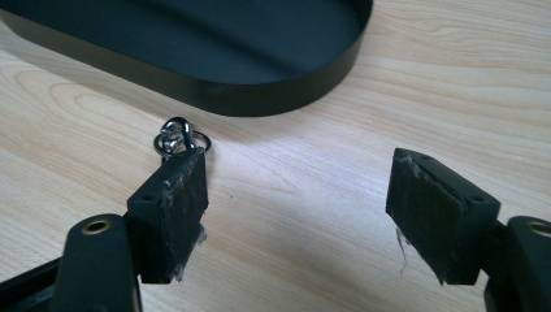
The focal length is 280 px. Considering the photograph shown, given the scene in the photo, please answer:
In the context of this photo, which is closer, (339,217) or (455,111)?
(339,217)

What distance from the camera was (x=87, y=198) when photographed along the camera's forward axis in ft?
0.492

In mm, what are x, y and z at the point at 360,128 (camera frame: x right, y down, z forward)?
(50, -16, 166)

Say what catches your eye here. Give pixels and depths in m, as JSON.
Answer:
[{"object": "clip", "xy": [177, 138], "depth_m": 0.158}]

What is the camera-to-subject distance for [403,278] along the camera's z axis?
0.434ft

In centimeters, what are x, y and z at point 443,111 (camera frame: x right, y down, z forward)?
(10.2, -2.7, 17.0)

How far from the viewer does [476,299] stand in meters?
0.129

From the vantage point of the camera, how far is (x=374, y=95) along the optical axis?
0.176 metres

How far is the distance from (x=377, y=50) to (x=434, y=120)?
0.204 feet

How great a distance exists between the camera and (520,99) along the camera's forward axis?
6.82 inches

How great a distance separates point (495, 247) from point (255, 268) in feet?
0.324

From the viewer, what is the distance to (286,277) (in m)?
0.133

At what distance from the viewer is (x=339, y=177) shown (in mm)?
154

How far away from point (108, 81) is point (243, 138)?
10.2cm

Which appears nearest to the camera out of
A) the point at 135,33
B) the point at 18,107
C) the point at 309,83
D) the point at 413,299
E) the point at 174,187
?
the point at 174,187

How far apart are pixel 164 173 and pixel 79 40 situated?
0.463 ft

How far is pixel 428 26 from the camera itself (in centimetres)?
20.2

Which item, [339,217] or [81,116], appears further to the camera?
[81,116]
